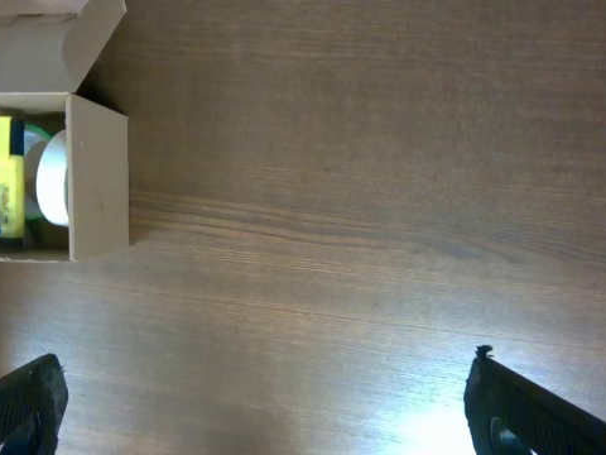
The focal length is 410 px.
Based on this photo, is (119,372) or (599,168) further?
(119,372)

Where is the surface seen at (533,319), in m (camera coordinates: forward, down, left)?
(0.409, 0.087, -0.218)

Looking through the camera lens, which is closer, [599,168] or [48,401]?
[48,401]

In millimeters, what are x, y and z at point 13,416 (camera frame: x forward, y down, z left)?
(71, 35, 54)

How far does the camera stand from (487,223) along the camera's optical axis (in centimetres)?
40.2

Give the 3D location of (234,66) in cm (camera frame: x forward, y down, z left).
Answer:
(39.7, -15.8, 6.8)

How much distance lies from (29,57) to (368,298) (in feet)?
1.253

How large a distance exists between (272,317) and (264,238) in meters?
0.081

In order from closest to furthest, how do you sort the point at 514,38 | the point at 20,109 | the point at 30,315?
the point at 20,109
the point at 514,38
the point at 30,315

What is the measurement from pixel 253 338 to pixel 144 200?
0.180m

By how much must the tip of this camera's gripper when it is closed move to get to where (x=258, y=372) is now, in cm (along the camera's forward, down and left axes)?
(32.6, 11.4, 3.8)

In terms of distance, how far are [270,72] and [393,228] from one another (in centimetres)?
19.2

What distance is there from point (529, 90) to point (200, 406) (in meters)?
0.447

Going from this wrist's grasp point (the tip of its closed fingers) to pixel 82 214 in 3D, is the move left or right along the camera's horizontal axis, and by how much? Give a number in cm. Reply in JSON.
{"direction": "left", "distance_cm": 17.1}

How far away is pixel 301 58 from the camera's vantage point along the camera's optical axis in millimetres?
395

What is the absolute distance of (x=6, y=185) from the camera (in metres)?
0.344

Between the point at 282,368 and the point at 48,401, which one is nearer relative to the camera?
the point at 48,401

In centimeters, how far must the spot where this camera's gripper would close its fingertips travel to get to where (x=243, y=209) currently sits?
32.1

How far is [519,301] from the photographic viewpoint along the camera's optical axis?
40.8 cm

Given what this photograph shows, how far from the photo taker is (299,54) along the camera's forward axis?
39.5 cm

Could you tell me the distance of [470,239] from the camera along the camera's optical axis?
0.404 meters

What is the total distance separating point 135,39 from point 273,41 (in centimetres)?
14.0

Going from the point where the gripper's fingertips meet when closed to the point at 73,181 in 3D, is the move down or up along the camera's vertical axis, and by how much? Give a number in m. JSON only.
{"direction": "up", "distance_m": 0.071}

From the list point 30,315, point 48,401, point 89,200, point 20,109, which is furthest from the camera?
point 30,315

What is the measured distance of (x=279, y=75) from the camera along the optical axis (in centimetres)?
39.7

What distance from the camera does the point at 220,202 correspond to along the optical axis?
40.7 centimetres

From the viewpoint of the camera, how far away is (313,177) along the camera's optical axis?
403mm
